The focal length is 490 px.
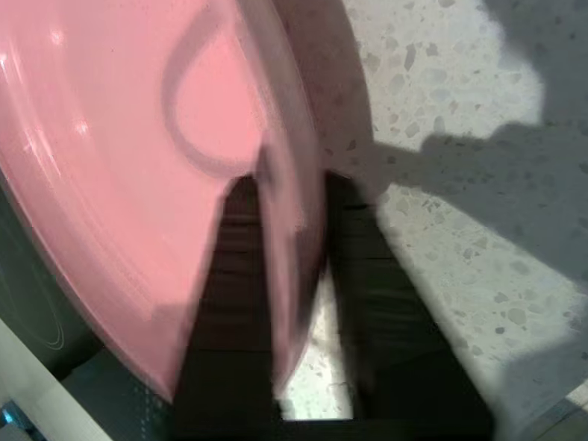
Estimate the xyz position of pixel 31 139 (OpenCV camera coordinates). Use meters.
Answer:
(-0.125, -0.038, 0.218)

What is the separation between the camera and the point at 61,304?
34.9 cm

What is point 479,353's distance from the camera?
0.146 m

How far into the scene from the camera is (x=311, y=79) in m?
0.130

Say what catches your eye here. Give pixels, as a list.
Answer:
- pink plate (105,126)

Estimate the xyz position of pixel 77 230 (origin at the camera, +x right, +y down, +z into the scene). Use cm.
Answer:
(-10.6, 0.5, 22.8)

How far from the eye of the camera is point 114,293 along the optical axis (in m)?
0.226

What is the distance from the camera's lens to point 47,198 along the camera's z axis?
226mm

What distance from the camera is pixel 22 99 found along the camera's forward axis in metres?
0.211

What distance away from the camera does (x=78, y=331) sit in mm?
356

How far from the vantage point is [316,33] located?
122 mm
